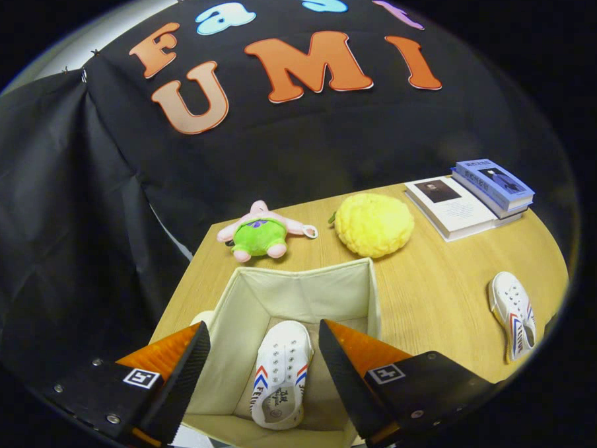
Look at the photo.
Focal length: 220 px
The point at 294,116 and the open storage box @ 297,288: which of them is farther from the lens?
the point at 294,116
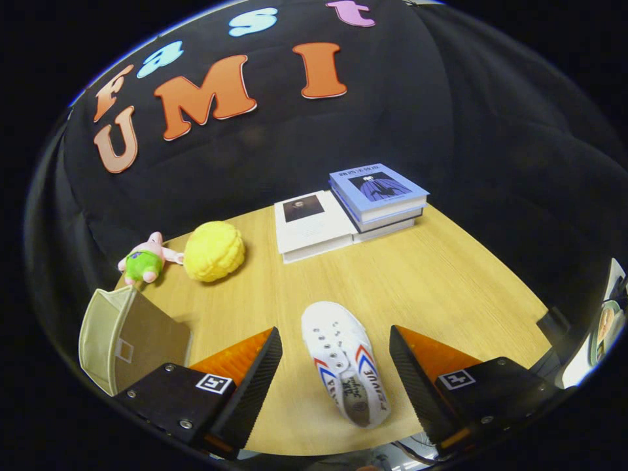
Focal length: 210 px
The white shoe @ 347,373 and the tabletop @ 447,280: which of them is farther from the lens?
the tabletop
